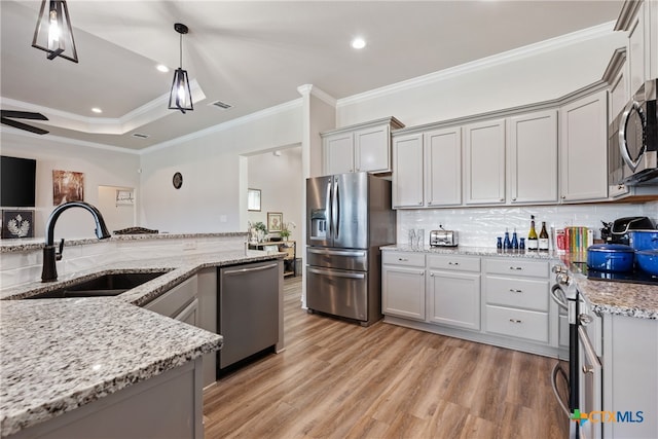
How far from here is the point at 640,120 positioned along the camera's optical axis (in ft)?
4.77

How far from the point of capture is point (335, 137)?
13.1 ft

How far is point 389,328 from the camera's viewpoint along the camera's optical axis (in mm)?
3275

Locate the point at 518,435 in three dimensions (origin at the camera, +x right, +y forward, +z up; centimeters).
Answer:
(104, 163, -118)

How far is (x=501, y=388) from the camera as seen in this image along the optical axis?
2088 millimetres

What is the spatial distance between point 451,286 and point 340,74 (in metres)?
2.74

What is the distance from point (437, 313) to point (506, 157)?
1.72 m

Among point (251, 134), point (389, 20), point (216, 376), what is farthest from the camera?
point (251, 134)

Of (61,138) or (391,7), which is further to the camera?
(61,138)

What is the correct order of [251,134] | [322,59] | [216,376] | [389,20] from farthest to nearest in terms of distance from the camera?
[251,134] → [322,59] → [389,20] → [216,376]

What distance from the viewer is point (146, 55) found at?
3150 mm

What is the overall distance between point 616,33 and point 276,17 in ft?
10.1

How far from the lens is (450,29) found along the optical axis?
2.79 meters

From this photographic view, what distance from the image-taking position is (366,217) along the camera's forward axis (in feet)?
10.8

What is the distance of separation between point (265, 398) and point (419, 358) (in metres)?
1.33

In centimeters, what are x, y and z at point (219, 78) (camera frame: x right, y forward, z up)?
(-136, 371, 175)

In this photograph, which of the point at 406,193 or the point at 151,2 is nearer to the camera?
the point at 151,2

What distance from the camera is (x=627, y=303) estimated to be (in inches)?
40.8

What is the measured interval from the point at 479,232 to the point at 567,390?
5.53 ft

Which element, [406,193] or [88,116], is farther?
[88,116]

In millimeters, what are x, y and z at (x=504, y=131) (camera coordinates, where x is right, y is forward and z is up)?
(1765, 3004, 890)

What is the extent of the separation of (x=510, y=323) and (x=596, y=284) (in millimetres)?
1563

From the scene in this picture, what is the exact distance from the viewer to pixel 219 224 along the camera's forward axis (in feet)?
17.9
